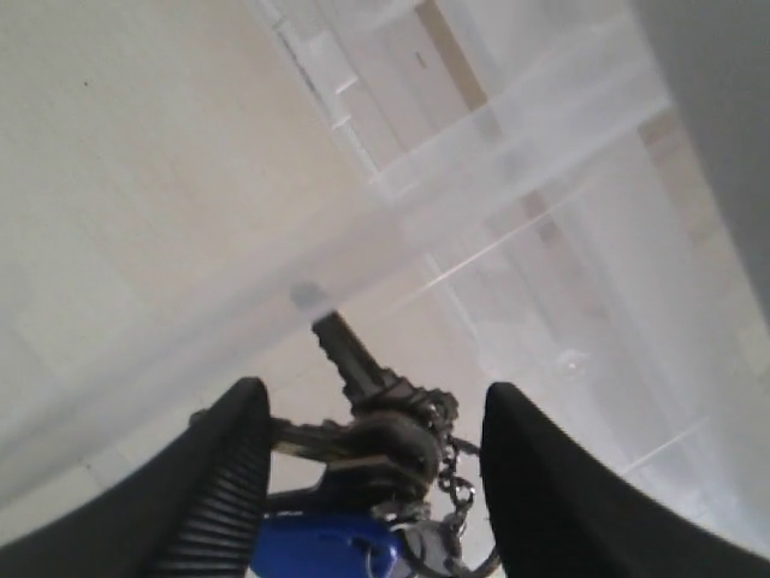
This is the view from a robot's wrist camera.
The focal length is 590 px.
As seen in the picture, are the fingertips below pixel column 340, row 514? No
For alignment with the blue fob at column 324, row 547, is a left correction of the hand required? Yes
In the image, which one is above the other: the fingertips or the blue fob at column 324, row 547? The fingertips
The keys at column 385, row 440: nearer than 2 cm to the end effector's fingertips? Yes
